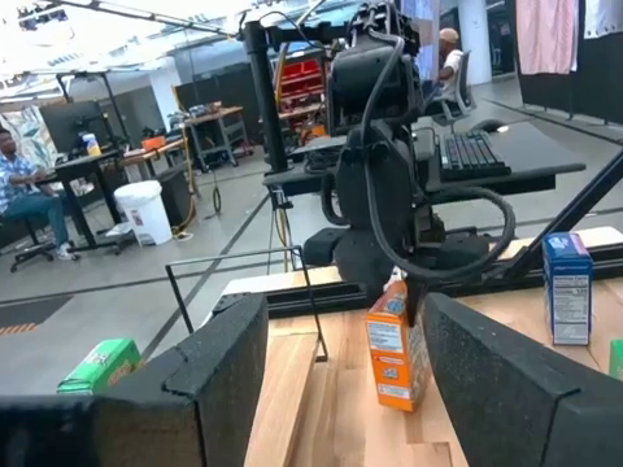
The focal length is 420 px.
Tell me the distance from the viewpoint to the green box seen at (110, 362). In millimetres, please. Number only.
411
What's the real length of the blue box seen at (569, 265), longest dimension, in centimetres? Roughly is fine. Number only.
14
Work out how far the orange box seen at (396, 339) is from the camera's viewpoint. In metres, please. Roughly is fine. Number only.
0.44
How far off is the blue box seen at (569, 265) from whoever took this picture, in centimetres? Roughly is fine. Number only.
48
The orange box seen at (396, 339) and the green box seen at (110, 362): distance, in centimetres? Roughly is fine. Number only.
29
